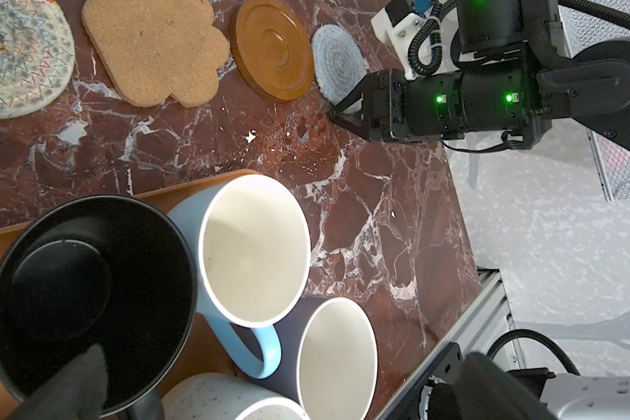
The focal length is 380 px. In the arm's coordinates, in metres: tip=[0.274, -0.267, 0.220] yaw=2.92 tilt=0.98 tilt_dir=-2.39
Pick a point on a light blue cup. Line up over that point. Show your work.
Light blue cup: pixel (243, 223)
Where the gripper would land: (74, 322)
Gap right in the image ≈ 0.091 m
Gap up in the image ≈ 0.059 m
Image right, in the arm's axes = (cos(yaw), sin(yaw)) = (cos(2.92), sin(2.92)) = (-0.976, 0.220)
Image up, in the arm's axes = (-sin(yaw), cos(yaw)) = (-0.220, -0.976)
Move = gap right · image right + gap up · image up = 0.091 · (-0.976, 0.220) + 0.059 · (-0.220, -0.976) = (-0.102, -0.038) m
New position = tip + move = (0.274, -0.267) + (-0.102, -0.038) = (0.172, -0.305) m
Distance to move = √((-0.102)² + (-0.038)²) = 0.109 m
Lined up to begin with (within 0.02 m)? 0.109 ≥ 0.02, so no
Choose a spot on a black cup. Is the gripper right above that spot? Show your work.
Black cup: pixel (94, 279)
Where the gripper would land: (74, 322)
Gap right in the image ≈ 0.009 m
Gap up in the image ≈ 0.025 m
Image right, in the arm's axes = (cos(yaw), sin(yaw)) = (cos(2.92), sin(2.92)) = (-0.976, 0.220)
Image up, in the arm's axes = (-sin(yaw), cos(yaw)) = (-0.220, -0.976)
Move = gap right · image right + gap up · image up = 0.009 · (-0.976, 0.220) + 0.025 · (-0.220, -0.976) = (-0.014, -0.022) m
New position = tip + move = (0.274, -0.267) + (-0.014, -0.022) = (0.260, -0.289) m
Distance to move = √((-0.014)² + (-0.022)²) = 0.026 m
Lined up (within 0.02 m)? 0.026 ≥ 0.02, so no
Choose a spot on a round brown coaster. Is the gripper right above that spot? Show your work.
Round brown coaster: pixel (272, 47)
Where the gripper would land: (74, 322)
Gap right in the image ≈ 0.159 m
Gap up in the image ≈ 0.248 m
Image right, in the arm's axes = (cos(yaw), sin(yaw)) = (cos(2.92), sin(2.92)) = (-0.976, 0.220)
Image up, in the arm's axes = (-sin(yaw), cos(yaw)) = (-0.220, -0.976)
Move = gap right · image right + gap up · image up = 0.159 · (-0.976, 0.220) + 0.248 · (-0.220, -0.976) = (-0.210, -0.207) m
New position = tip + move = (0.274, -0.267) + (-0.210, -0.207) = (0.064, -0.474) m
Distance to move = √((-0.210)² + (-0.207)²) = 0.295 m
Lined up (within 0.02 m)? 0.295 ≥ 0.02, so no
